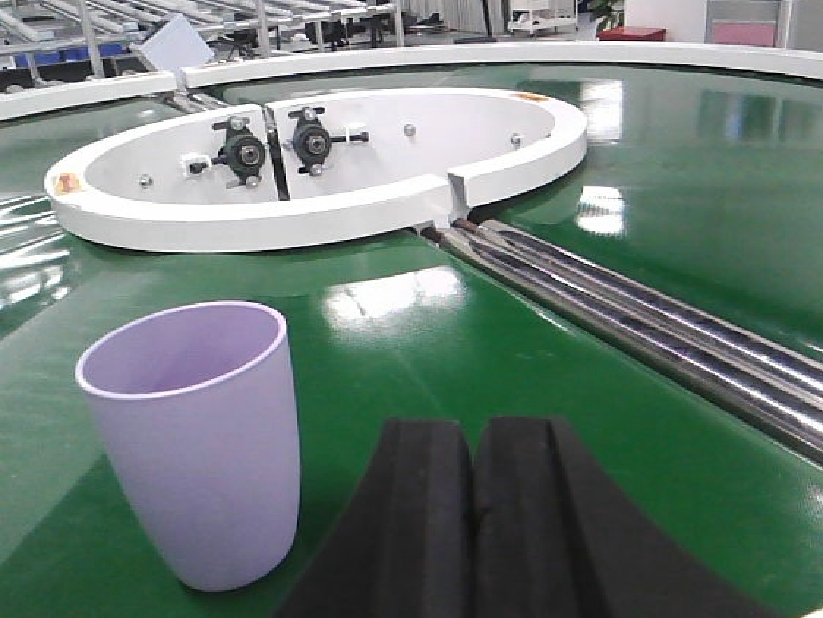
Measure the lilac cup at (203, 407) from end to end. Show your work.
Real size ~ 12.1 cm
Endpoints: (163, 311), (272, 570)
Apparent size = sqrt((272 - 163)**2 + (570 - 311)**2) = 281 px
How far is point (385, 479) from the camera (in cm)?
9.8
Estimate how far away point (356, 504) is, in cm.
9.6
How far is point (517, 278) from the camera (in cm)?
56.6
